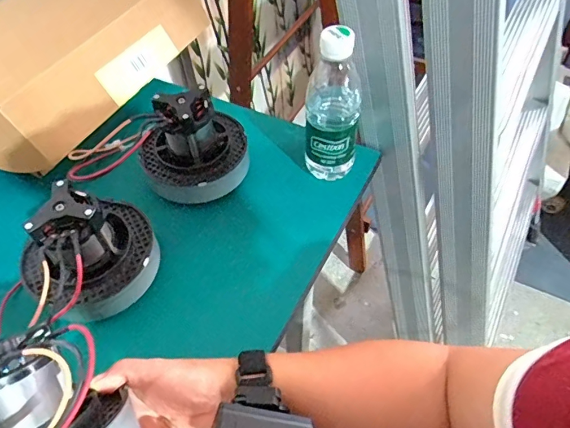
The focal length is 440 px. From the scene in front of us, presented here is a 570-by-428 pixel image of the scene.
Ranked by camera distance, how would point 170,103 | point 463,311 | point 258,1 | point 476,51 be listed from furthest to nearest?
point 258,1, point 463,311, point 170,103, point 476,51

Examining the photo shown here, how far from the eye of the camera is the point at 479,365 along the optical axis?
0.331 metres

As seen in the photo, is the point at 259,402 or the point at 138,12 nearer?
the point at 259,402

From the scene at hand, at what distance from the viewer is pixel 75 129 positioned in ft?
1.774

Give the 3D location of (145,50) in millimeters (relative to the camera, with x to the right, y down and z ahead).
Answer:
(-195, -229, 617)

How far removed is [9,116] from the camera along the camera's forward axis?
1.582 ft

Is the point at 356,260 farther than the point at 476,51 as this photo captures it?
Yes

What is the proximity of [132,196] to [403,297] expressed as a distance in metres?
0.490

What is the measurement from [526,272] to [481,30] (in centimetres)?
108.1

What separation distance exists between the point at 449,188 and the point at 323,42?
26.5 cm

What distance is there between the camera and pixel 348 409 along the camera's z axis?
1.101 feet

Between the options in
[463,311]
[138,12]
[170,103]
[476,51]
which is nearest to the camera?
[476,51]

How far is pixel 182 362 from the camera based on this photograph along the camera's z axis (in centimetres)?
34.5

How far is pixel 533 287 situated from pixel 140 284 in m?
1.225

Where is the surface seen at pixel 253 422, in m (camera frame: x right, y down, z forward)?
(-0.022, 0.143, 0.305)

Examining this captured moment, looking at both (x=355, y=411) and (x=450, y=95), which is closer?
(x=355, y=411)

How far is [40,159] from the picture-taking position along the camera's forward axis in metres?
0.513

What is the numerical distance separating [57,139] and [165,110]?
0.484 feet

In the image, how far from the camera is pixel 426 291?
727 millimetres

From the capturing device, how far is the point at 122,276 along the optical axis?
423mm

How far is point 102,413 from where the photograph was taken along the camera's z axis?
0.315 m

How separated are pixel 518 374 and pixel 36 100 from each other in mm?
542

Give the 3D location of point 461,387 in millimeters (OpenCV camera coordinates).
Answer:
(128, 126, 325)
